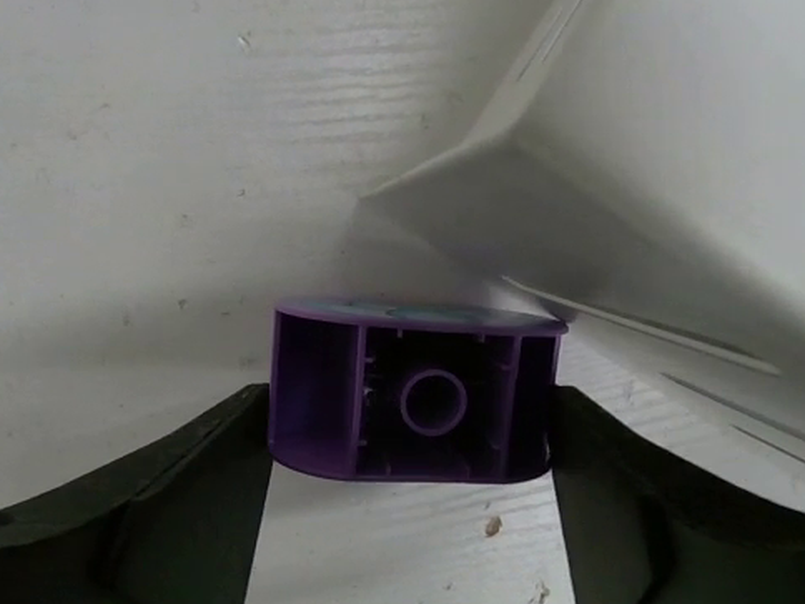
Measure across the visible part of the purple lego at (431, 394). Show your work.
Real size ≈ 5.8 cm
Endpoints: (271, 385), (548, 401)
Apparent size = √((548 − 271)² + (401 − 385)²) = 277 px
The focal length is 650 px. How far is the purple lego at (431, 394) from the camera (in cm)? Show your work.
Distance from the camera = focal length × real size / apparent size = 650 × 5.8 / 277 = 13.6 cm
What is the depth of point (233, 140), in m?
0.152
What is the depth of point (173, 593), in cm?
8.9
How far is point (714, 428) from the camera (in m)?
0.186
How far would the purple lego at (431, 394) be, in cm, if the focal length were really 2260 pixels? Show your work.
Distance from the camera = focal length × real size / apparent size = 2260 × 5.8 / 277 = 47.3 cm
